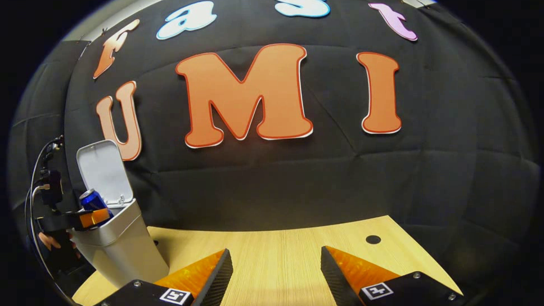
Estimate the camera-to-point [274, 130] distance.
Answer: 57.0cm
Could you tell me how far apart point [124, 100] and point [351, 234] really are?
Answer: 109.9cm
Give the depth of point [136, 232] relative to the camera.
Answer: 36.5cm
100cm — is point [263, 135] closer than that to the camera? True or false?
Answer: true
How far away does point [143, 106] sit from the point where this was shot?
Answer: 51.6cm
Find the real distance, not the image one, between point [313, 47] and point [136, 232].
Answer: 85.0cm
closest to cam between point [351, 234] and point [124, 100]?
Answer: point [124, 100]
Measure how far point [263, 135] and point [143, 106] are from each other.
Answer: 46.0cm
